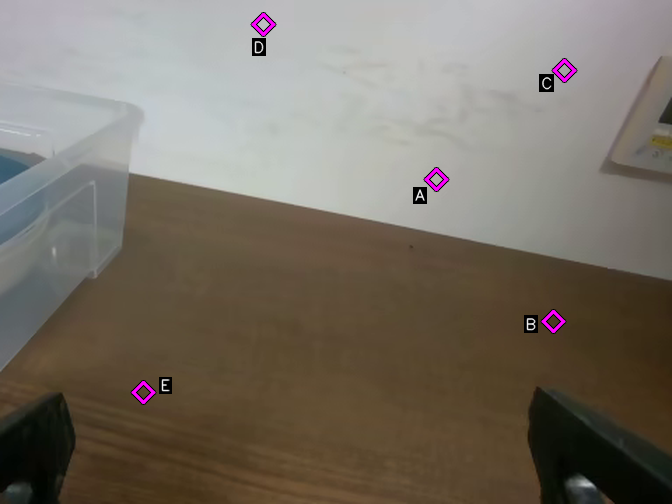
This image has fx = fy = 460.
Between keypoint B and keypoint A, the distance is 0.224 m.
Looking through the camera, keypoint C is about 0.558 m away.
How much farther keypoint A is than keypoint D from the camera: 0.087 m.
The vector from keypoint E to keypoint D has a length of 0.434 m.
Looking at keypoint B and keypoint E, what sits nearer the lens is keypoint E.
